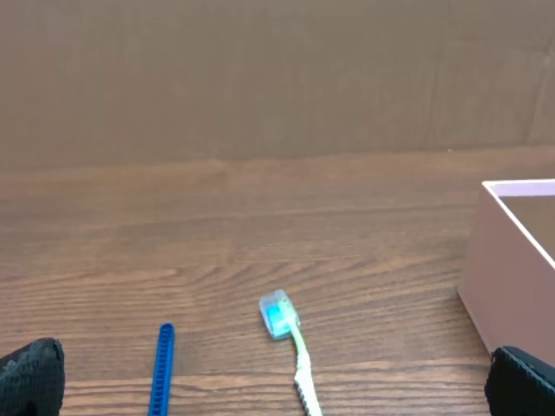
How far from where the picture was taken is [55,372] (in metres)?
0.092

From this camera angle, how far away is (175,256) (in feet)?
1.370

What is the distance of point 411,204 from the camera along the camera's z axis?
48.7 centimetres

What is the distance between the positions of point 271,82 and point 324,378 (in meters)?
0.390

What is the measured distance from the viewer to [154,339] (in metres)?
0.325

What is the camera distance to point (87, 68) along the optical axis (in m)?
0.547

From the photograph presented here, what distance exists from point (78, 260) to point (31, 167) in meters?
0.276

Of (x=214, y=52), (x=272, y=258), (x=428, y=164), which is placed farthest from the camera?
(x=428, y=164)

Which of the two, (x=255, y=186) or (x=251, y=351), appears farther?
(x=255, y=186)

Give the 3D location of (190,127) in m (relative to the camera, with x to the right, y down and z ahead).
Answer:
(-0.119, -0.110, 0.590)

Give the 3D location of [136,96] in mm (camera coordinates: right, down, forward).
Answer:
(-184, -146, 566)

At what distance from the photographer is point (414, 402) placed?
27.1 cm

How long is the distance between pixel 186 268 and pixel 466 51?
44.1 centimetres

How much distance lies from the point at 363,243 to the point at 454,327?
125 millimetres

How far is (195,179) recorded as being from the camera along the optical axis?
566 mm

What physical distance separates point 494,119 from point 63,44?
575mm

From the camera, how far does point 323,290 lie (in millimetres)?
368

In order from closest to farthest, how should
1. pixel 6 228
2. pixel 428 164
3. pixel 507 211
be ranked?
pixel 507 211, pixel 6 228, pixel 428 164

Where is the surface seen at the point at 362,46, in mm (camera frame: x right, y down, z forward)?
(106, -203, 542)

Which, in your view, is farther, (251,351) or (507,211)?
(251,351)

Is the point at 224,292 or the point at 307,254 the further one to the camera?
the point at 307,254

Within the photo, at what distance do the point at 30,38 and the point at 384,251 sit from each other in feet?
1.604

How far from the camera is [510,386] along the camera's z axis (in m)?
0.086
